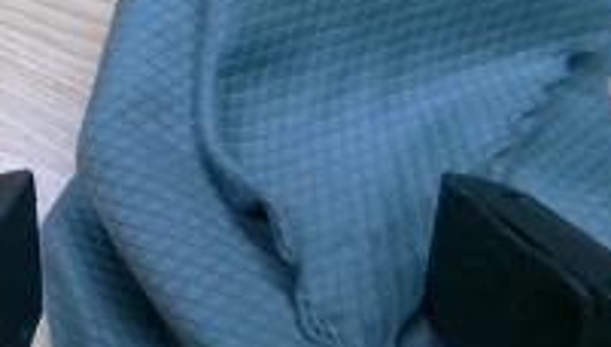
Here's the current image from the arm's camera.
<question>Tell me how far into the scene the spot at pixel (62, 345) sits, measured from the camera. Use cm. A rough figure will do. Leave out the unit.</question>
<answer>11</answer>
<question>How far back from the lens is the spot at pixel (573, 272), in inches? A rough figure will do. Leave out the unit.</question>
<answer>3</answer>
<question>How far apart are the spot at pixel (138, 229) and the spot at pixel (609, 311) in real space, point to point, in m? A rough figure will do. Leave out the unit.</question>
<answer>0.06</answer>
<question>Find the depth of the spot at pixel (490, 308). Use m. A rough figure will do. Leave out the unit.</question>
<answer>0.09</answer>
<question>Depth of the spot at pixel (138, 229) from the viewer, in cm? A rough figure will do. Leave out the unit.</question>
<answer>9</answer>
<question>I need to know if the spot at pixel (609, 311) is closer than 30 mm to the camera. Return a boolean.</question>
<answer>False</answer>
